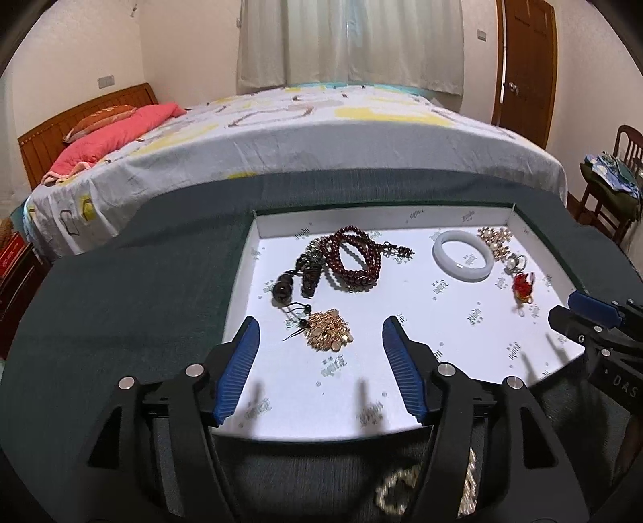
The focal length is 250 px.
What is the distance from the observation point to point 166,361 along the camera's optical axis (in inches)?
6.39

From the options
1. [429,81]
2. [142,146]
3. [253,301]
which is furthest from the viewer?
[429,81]

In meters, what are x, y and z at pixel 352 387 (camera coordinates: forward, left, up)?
(0.148, -0.020, -0.085)

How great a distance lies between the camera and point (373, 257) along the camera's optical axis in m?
0.229

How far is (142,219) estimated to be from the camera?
14.68 inches

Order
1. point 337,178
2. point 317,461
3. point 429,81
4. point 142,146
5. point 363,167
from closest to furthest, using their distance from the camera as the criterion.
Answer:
point 317,461 → point 337,178 → point 363,167 → point 142,146 → point 429,81

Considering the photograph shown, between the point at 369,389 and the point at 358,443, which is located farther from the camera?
the point at 369,389

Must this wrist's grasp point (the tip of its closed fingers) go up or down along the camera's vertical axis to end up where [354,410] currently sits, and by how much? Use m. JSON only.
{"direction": "down", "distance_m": 0.061}

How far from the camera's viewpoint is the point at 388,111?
1.675 feet

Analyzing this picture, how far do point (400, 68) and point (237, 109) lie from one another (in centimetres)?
126.0

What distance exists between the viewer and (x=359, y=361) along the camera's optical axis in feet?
0.533

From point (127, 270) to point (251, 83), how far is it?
1765 millimetres

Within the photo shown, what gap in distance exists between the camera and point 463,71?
49.21 inches

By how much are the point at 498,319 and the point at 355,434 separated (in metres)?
0.153

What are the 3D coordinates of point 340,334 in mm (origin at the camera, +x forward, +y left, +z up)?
(175, -14, -54)

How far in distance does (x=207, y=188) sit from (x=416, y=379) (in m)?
0.466

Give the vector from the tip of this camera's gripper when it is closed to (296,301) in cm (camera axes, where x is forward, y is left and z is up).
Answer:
(6.6, 2.0, 0.1)

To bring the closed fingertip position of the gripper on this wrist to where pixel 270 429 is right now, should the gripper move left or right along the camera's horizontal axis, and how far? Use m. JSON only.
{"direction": "left", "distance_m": 0.032}

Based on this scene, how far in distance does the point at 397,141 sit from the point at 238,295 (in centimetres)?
40.6

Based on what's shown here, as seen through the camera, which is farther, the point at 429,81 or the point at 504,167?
the point at 429,81

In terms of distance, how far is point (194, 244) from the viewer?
278mm

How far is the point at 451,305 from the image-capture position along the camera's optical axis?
0.190 m

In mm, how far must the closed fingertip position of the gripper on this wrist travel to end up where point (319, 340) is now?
48

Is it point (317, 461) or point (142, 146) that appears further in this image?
point (142, 146)

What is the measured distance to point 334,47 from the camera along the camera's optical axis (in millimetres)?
1212

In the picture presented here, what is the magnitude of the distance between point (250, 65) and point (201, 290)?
6.027 feet

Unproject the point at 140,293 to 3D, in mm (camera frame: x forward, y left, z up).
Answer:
(218, 200, -36)
